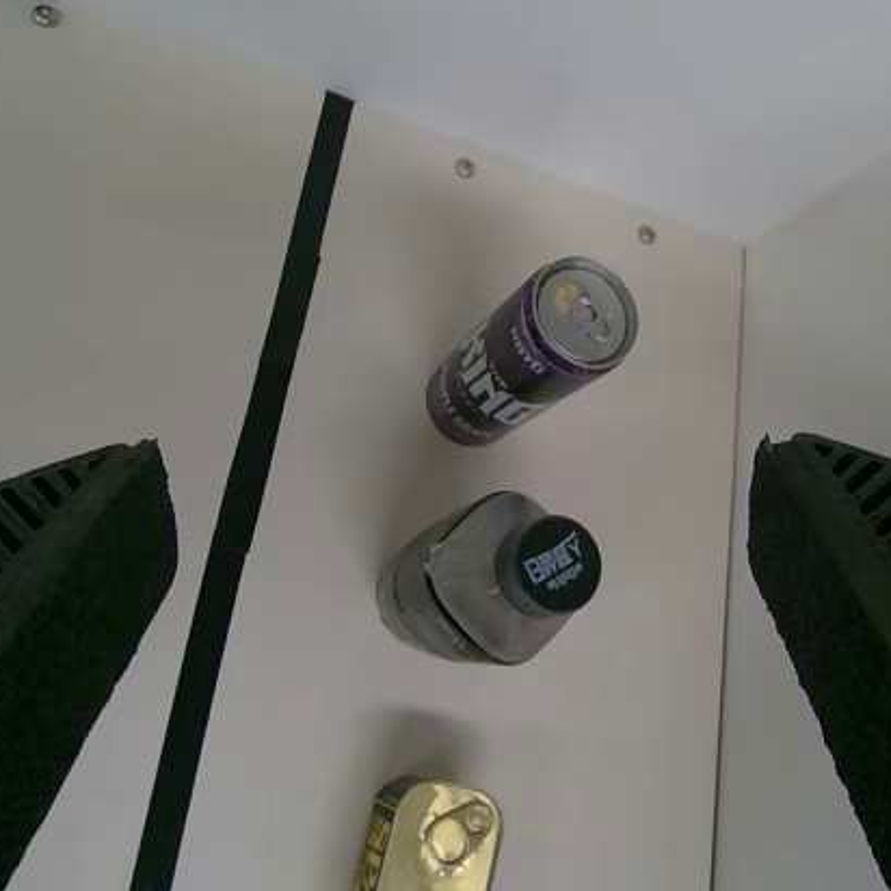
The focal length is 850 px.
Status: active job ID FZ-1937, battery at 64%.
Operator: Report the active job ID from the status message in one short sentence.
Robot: The active job ID is FZ-1937.
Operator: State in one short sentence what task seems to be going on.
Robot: The open gripper seems to be getting ready to pick up one of the items on the pale surface.
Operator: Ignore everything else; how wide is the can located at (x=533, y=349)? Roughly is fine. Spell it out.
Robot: Five centimetres
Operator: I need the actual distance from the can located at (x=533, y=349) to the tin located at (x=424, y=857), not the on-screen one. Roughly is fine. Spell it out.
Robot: Twenty-four centimetres
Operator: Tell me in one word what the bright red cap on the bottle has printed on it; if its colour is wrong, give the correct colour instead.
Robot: Black
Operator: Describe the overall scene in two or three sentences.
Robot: A dark two-fingered gripper is open above a pale surface with a black strip running across it. Between and below the fingers are a purple drink can, a bottle with a dark cap, and a gold-topped tin with a pull ring. Pale walls rise at the top and right, and a few screw heads dot the surface near the top wall.
